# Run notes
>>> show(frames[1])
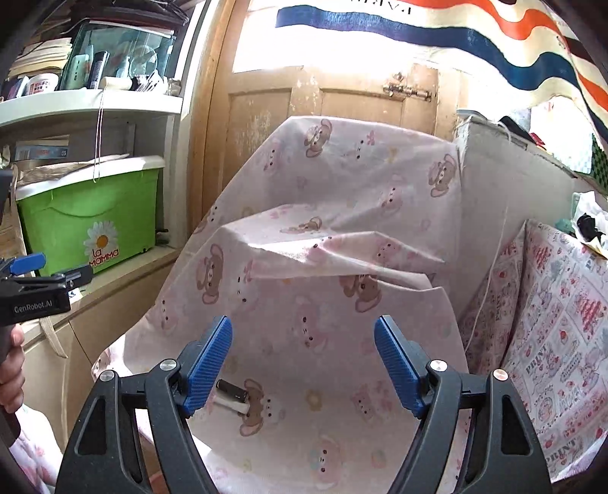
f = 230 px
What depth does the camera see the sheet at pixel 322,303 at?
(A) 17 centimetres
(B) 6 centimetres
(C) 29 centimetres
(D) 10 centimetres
C
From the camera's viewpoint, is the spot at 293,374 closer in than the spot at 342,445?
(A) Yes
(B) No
B
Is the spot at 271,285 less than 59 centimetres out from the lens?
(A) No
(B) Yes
B
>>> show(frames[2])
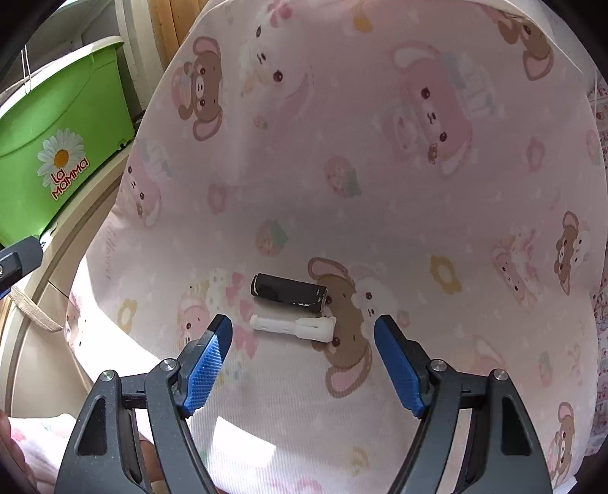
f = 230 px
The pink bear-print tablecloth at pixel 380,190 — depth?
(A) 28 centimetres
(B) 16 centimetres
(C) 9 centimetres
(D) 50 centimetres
B
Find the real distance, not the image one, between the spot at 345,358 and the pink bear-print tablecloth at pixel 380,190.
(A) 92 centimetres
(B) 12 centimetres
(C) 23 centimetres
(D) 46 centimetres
B
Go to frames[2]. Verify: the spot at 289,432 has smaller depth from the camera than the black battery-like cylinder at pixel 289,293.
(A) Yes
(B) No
A
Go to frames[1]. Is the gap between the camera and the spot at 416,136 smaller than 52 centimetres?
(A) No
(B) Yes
B
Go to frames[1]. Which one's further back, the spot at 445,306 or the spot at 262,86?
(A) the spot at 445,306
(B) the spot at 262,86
B
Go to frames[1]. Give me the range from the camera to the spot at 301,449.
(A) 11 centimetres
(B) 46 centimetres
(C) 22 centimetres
C
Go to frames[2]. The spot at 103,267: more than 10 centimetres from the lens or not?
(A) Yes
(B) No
A
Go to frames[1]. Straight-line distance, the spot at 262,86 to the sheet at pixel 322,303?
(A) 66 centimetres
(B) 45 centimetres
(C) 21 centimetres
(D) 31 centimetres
A
